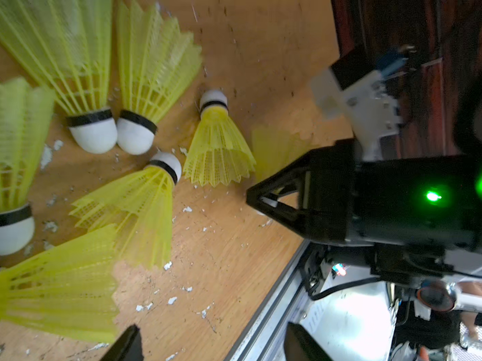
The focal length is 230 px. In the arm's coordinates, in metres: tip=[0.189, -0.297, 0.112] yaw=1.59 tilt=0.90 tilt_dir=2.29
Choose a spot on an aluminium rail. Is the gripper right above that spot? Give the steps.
Aluminium rail: pixel (257, 335)
Where the gripper would land: (207, 334)
Gap right in the picture ≈ 0.178 m
Gap up in the picture ≈ -0.089 m
Picture right, in the arm's axes = (cos(yaw), sin(yaw)) = (cos(1.59), sin(1.59)) = (-0.019, 1.000)
Picture up, in the arm's axes = (-sin(yaw), cos(yaw)) = (-1.000, -0.019)
Move = gap right × picture right + gap up × picture up = 0.178 × (-0.019, 1.000) + (-0.089) × (-1.000, -0.019) = (0.086, 0.180) m
Target = tip + move = (0.189, -0.297) + (0.086, 0.180) = (0.275, -0.117) m
Length of the move = √(0.086² + 0.180²) = 0.199 m
Lined up (within 0.02 m)? 0.199 ≥ 0.02, so no
